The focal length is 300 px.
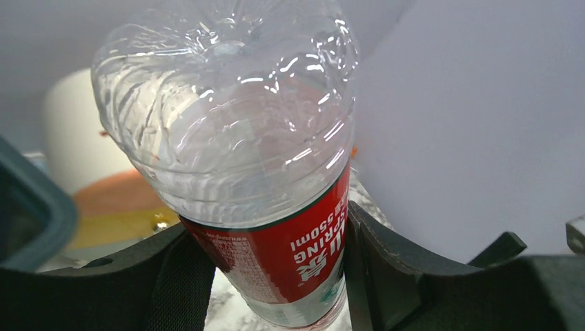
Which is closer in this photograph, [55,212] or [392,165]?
[55,212]

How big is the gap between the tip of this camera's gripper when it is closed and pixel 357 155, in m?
0.877

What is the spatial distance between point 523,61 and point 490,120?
144 millimetres

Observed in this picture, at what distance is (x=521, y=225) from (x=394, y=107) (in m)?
0.445

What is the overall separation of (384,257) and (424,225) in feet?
2.985

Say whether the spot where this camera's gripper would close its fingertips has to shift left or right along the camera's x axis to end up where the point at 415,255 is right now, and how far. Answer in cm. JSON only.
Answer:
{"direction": "right", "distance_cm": 3.9}

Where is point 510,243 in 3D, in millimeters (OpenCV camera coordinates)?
(212, 73, 291)

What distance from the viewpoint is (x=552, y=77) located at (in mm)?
647

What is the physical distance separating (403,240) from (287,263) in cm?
3.7

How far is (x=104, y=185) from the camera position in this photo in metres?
0.294

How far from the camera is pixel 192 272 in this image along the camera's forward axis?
0.334 feet

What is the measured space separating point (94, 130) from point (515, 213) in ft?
2.911

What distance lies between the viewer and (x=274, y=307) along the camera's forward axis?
12.2cm

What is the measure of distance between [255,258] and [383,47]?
908 mm

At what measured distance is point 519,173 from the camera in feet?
2.354

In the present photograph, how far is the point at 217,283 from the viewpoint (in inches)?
21.08

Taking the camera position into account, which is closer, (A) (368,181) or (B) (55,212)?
(B) (55,212)

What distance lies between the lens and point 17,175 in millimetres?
163

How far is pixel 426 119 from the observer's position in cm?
83.4

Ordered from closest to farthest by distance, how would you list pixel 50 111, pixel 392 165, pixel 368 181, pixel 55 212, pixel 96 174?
pixel 55 212
pixel 96 174
pixel 50 111
pixel 392 165
pixel 368 181

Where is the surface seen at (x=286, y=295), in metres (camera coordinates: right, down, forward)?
(-0.003, 0.048, 0.113)

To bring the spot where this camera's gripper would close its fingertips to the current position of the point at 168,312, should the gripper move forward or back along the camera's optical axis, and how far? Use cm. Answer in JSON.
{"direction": "back", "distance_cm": 6.9}

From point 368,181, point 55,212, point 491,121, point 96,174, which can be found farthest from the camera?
point 368,181

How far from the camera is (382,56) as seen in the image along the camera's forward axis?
877mm

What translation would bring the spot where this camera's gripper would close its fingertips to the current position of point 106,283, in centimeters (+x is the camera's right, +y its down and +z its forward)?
(-2.7, 0.2, -9.6)

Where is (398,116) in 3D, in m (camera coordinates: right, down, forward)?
(0.305, -0.155, 0.882)
